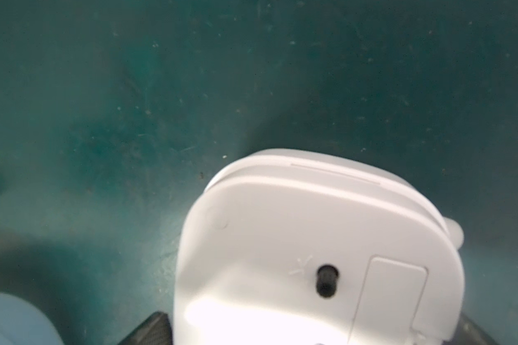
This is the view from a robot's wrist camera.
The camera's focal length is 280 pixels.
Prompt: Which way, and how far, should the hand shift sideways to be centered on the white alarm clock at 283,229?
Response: Looks like 0.5 centimeters to the left.

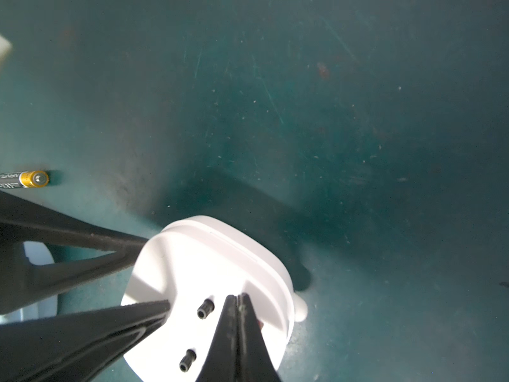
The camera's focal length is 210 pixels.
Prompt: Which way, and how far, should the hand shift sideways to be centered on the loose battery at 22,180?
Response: Looks like 18.8 centimeters to the left.

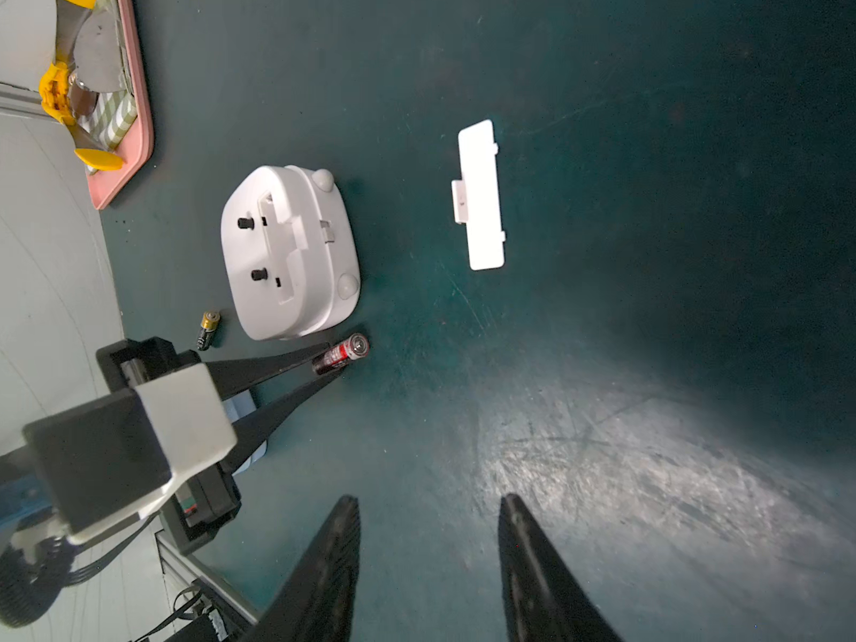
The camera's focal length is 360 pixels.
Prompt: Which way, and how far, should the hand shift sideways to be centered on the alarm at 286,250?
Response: Looks like 7.2 centimeters to the left.

